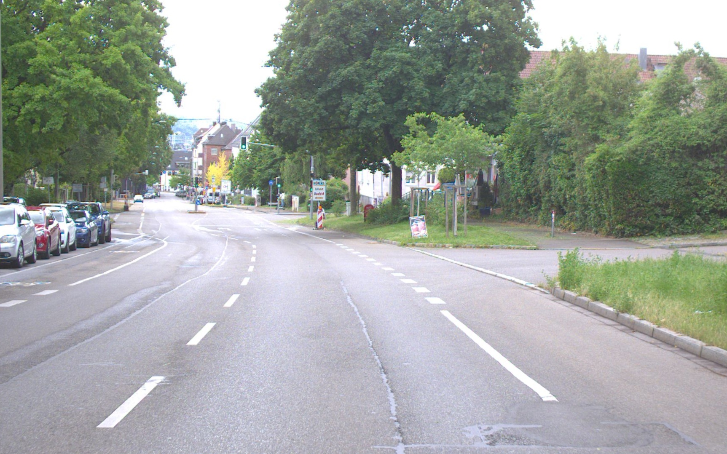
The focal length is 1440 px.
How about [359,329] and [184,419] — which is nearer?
[184,419]

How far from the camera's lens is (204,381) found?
12705 millimetres

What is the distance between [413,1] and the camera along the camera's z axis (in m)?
71.6

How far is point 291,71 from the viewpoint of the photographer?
69.8 metres

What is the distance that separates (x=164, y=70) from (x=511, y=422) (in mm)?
52211

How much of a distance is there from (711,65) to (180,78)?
23549mm

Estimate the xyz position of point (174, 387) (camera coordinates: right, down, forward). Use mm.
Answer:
(-1595, 1349, 12186)

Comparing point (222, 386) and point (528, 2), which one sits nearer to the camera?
point (222, 386)

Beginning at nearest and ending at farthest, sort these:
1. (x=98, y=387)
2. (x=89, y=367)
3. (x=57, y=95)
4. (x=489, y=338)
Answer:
1. (x=98, y=387)
2. (x=89, y=367)
3. (x=489, y=338)
4. (x=57, y=95)

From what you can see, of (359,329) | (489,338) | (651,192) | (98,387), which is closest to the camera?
(98,387)

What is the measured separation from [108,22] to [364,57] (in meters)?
18.2

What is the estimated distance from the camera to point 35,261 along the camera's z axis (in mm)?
35307

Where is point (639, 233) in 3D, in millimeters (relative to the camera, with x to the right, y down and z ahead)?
(9256, 238, 48423)

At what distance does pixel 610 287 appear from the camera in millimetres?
20856

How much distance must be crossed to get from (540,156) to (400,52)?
33.5ft

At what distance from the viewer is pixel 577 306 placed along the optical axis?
21.6 metres

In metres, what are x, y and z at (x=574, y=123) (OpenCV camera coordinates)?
(8.02, -3.91, 54.84)

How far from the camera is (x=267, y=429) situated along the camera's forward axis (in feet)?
32.7

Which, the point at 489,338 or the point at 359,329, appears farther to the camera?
the point at 359,329

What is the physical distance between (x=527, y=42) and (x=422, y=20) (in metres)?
5.29

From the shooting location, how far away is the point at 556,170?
5933 centimetres

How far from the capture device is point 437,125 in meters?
63.6

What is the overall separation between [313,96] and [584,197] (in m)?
19.9
